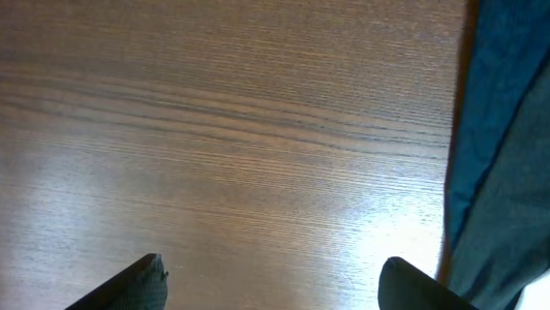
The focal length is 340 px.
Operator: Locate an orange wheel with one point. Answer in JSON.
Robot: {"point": null}
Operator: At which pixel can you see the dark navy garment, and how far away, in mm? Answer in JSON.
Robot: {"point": [508, 58], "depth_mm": 228}
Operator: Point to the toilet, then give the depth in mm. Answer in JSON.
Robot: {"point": null, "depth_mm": null}
